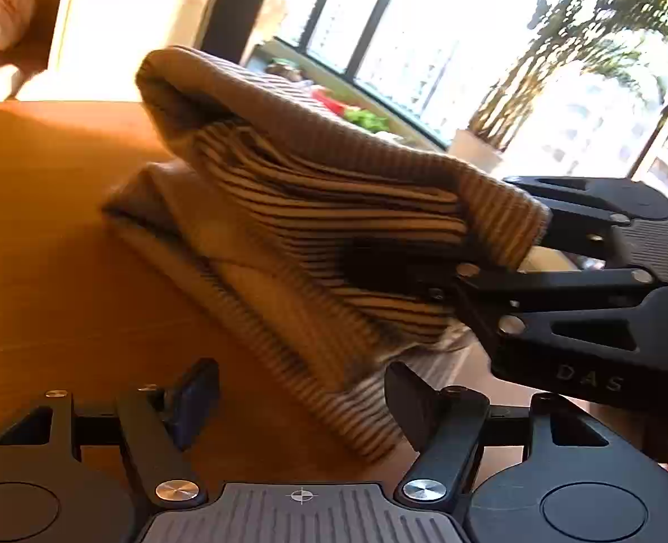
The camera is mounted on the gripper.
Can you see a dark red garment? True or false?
false
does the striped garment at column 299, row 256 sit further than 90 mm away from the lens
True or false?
true
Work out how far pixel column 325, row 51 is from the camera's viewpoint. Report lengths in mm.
3073
